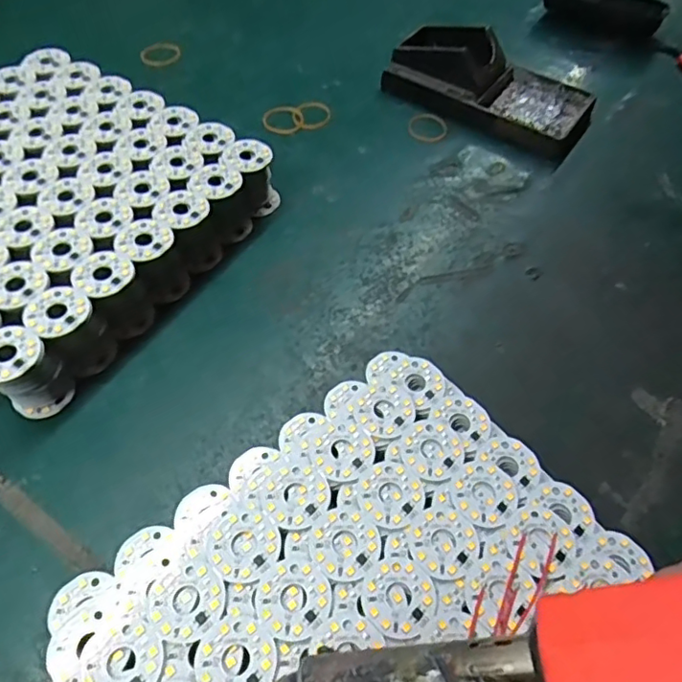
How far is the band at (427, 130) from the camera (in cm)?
44.7
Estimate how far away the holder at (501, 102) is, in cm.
45.5
